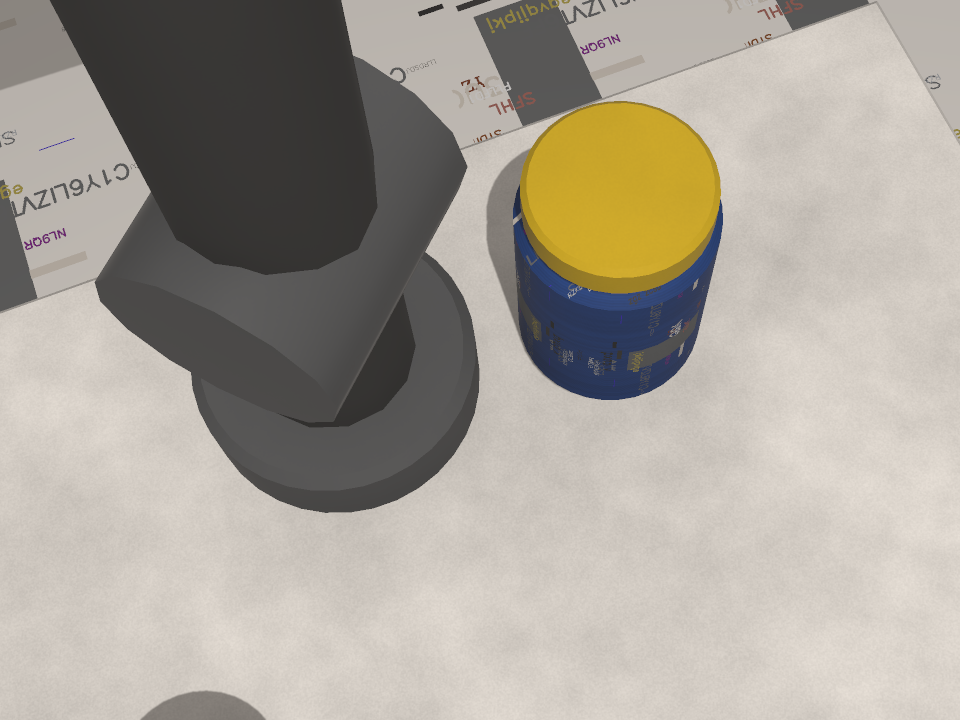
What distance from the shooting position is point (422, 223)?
0.397m

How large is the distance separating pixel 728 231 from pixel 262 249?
236 mm

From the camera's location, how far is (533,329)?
482 mm

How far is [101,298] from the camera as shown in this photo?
1.300 ft

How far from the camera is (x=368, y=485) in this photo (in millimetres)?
473

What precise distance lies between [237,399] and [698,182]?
171 millimetres

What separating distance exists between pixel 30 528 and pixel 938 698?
317 mm

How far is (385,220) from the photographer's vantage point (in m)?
0.383

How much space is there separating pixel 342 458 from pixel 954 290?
23.2 centimetres

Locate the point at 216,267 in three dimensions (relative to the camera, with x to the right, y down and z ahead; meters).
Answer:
(-0.067, -0.024, 0.361)

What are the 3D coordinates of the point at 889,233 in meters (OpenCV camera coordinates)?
(0.153, -0.047, 0.531)

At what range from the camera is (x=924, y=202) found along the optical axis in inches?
21.06

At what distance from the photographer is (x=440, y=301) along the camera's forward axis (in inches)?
19.33

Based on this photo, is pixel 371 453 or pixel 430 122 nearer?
pixel 430 122

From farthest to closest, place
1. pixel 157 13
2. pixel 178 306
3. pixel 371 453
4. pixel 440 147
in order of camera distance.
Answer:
pixel 371 453 > pixel 440 147 > pixel 178 306 > pixel 157 13

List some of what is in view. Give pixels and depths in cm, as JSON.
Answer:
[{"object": "jar", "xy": [615, 247], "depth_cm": 41.8}]

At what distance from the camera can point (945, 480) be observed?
0.495 metres

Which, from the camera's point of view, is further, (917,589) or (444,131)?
(917,589)
